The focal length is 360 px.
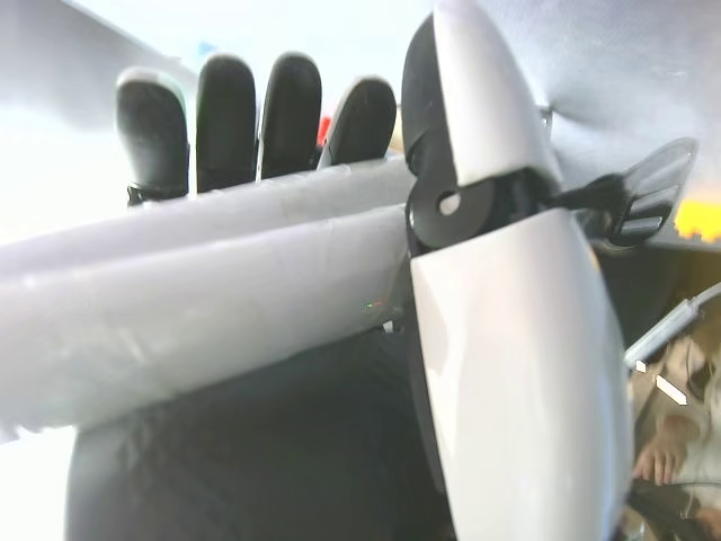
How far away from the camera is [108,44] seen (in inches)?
9.16

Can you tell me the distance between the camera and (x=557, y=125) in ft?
0.649

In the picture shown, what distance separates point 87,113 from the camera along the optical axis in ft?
0.827

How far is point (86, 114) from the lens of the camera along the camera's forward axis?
25.2 cm

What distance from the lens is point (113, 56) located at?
0.240 meters

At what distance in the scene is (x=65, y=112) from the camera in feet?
0.787
